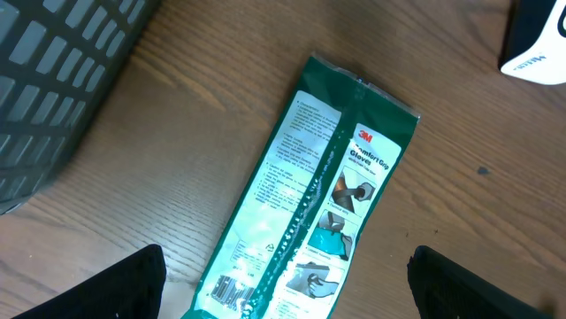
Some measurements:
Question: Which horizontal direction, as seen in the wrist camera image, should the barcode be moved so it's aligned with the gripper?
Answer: right

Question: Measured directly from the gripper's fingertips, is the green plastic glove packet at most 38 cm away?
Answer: yes

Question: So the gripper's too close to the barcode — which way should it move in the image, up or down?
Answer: up

